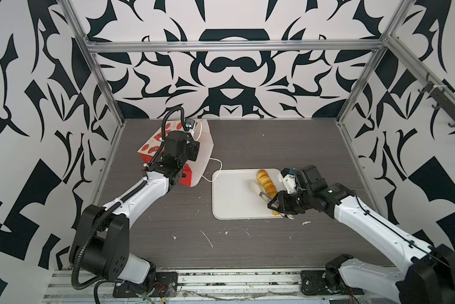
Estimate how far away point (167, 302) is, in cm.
71.4
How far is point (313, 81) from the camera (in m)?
1.116
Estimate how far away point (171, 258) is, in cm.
81.0
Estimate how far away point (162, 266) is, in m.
0.795
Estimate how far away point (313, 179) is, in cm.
64.8
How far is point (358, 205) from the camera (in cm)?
54.3
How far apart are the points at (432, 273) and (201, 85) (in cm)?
99.8
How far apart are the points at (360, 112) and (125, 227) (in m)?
1.130
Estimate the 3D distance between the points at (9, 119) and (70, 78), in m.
0.317
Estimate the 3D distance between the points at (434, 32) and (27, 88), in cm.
125.3
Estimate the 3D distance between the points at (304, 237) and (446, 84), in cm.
66.1
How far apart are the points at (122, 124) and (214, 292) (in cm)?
91.5
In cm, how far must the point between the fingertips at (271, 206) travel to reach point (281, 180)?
10.3
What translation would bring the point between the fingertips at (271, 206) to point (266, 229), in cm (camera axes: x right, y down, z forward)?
-0.7, 10.4, 5.9
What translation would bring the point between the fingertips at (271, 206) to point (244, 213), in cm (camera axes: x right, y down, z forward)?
-8.7, 5.2, 8.3
